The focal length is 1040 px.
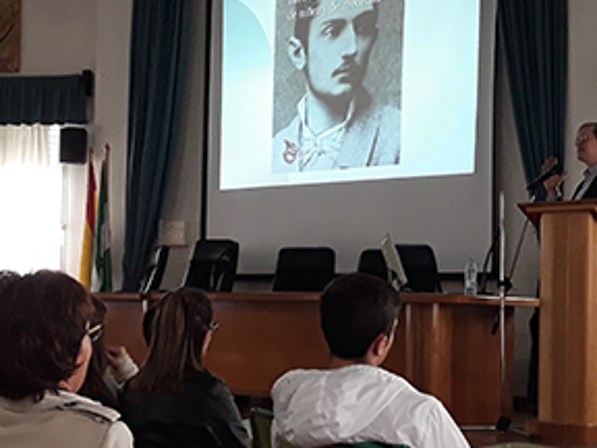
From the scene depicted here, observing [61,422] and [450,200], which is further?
[450,200]

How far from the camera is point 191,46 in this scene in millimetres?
9436

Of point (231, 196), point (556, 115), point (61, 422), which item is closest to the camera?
point (61, 422)

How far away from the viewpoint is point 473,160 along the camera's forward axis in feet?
25.0

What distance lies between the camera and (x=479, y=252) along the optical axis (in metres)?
7.55

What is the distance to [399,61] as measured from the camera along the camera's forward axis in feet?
26.3

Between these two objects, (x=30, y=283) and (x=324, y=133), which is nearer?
(x=30, y=283)

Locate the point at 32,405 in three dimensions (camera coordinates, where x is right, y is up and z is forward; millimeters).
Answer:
(-447, -305, 1706)

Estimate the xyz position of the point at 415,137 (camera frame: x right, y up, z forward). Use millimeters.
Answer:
(874, 643, 7887)

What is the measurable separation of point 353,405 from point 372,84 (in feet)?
19.9

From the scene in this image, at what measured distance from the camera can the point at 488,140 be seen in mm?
7539

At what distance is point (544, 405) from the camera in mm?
4950

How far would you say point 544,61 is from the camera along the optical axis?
728cm

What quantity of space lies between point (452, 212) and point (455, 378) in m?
2.28

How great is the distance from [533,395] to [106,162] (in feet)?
14.9

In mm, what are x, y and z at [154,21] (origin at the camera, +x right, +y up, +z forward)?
(-1307, 1825, 9385)

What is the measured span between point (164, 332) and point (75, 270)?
22.4ft

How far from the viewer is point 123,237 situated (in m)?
9.38

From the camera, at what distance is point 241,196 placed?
29.3ft

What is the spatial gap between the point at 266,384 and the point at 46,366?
15.6ft

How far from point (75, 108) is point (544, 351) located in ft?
19.6

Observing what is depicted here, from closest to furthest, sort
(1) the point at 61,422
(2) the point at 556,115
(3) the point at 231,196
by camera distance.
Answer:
1. (1) the point at 61,422
2. (2) the point at 556,115
3. (3) the point at 231,196

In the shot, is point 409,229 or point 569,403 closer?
point 569,403
